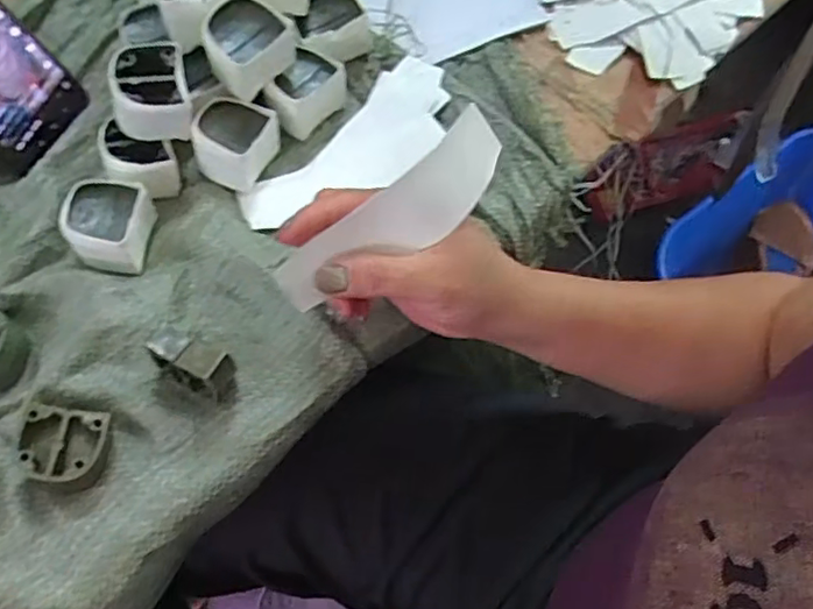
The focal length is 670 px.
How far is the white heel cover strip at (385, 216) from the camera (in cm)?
34.0
